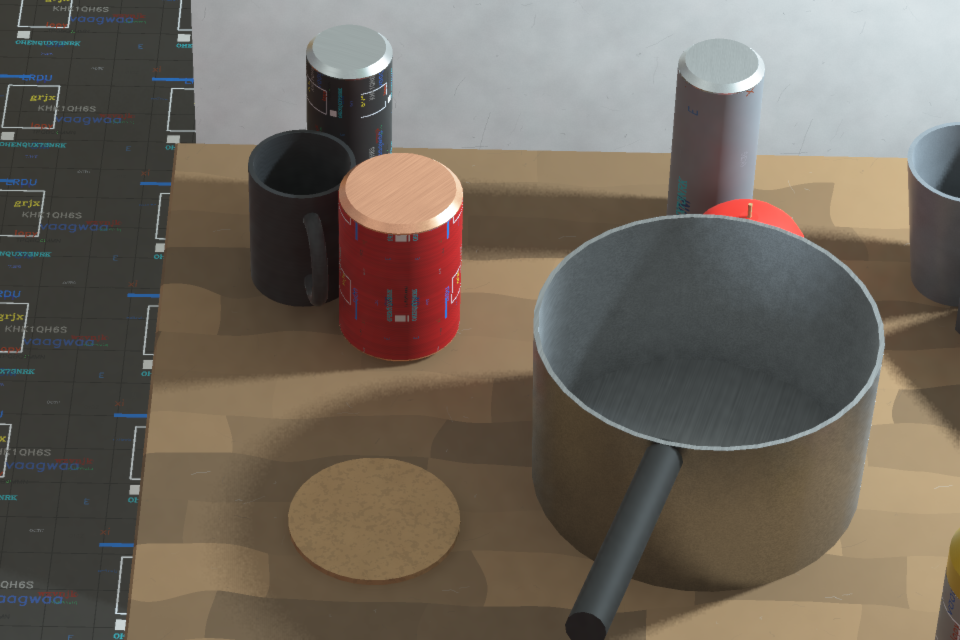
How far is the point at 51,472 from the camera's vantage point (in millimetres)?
3204

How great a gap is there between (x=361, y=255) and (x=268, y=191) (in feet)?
0.252

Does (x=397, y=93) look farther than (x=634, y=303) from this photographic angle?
Yes

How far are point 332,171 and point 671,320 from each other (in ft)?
0.763

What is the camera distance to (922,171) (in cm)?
222.8

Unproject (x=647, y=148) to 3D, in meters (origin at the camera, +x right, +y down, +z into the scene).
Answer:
(0.126, -0.129, 2.702)

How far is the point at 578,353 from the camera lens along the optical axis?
2.148 m

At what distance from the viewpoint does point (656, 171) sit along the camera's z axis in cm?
232.9

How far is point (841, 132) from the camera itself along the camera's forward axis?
2691mm

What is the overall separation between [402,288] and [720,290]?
19.0 cm

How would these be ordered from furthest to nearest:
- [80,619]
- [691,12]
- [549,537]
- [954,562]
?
[80,619]
[691,12]
[549,537]
[954,562]

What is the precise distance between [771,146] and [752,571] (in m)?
0.711

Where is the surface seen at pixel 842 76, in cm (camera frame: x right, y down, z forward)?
(26.7, -17.9, 265.5)

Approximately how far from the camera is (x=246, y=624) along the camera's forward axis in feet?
6.645

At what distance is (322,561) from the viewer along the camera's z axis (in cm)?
205.7

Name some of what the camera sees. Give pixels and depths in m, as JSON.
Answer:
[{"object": "can", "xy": [400, 256], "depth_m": 2.127}, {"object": "mug", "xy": [296, 215], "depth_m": 2.175}]

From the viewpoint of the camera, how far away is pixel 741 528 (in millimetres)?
2019

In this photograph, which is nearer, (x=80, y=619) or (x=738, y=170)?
(x=738, y=170)
